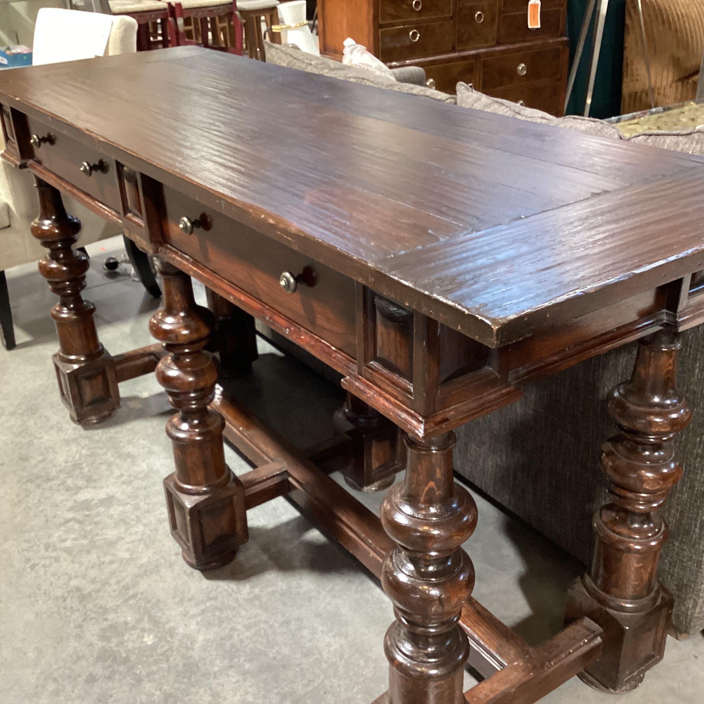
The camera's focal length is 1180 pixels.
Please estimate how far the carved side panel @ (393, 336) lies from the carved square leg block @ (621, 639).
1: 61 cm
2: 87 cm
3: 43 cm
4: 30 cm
2
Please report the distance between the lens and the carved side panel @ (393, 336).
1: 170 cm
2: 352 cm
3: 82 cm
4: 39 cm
1
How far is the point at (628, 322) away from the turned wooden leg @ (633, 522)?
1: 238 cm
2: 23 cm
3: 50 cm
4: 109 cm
3
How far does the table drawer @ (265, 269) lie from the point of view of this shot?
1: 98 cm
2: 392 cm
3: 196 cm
3
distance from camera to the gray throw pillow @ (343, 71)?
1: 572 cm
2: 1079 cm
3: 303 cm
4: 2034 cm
3
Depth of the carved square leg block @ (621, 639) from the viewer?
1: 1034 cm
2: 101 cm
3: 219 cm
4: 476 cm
3
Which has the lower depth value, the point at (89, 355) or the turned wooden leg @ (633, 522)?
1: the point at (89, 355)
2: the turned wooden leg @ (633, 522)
2
